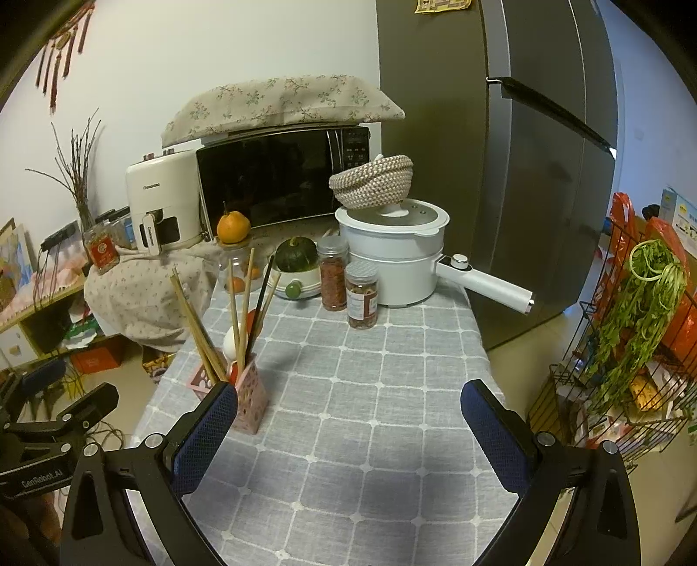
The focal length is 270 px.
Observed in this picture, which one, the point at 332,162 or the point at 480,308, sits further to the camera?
the point at 480,308

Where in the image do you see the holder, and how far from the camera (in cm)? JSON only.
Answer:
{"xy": [250, 398], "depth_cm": 32.4}

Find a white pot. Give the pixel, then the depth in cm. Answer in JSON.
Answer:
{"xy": [394, 257], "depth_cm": 47.1}

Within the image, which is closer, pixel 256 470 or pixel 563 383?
pixel 256 470

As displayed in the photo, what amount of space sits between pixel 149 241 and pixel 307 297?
18.14 inches

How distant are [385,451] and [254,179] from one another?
632 mm

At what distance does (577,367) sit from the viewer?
0.410 metres

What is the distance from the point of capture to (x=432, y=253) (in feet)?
1.600

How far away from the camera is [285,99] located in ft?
1.543

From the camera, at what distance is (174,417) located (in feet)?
1.111

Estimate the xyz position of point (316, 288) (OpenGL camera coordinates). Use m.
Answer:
(-0.072, 0.038, -0.564)

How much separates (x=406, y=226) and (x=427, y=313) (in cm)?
18.6

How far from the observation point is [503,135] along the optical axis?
0.405m

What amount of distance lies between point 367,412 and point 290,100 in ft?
2.162

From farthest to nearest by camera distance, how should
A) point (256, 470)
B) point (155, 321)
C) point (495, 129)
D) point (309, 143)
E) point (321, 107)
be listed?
point (155, 321) > point (309, 143) > point (321, 107) > point (495, 129) > point (256, 470)

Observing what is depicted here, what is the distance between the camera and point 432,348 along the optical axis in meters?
0.456

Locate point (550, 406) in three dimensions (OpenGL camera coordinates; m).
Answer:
(0.462, -0.234, -0.461)

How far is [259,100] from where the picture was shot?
1.482ft

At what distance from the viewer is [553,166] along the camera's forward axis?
1.545ft
